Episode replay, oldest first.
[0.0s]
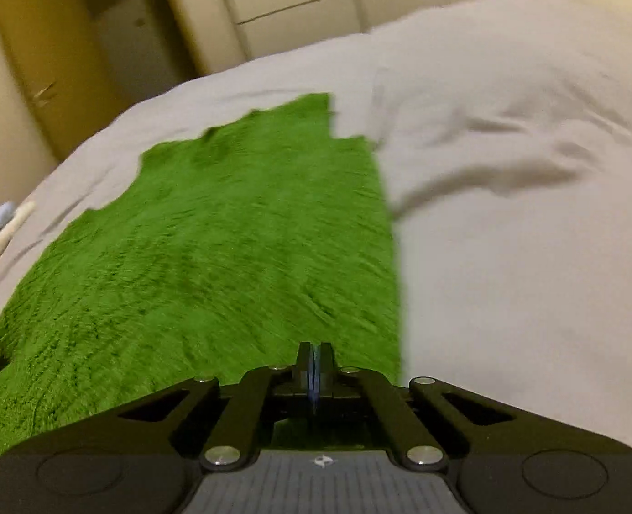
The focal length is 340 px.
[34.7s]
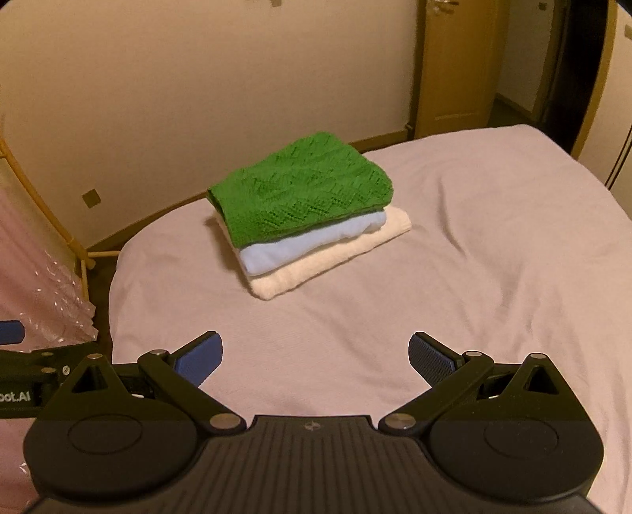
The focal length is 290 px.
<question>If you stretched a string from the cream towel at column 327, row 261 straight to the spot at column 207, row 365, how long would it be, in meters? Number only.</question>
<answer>0.39</answer>
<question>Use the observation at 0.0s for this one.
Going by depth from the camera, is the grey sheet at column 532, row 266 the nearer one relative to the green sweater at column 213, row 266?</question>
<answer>Yes</answer>
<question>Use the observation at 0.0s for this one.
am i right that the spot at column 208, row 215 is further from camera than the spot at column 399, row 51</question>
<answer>No</answer>
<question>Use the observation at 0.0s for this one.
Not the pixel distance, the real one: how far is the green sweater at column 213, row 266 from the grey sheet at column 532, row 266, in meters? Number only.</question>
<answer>0.18</answer>
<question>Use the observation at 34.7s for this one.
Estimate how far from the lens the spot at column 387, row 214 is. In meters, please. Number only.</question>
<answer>0.53</answer>
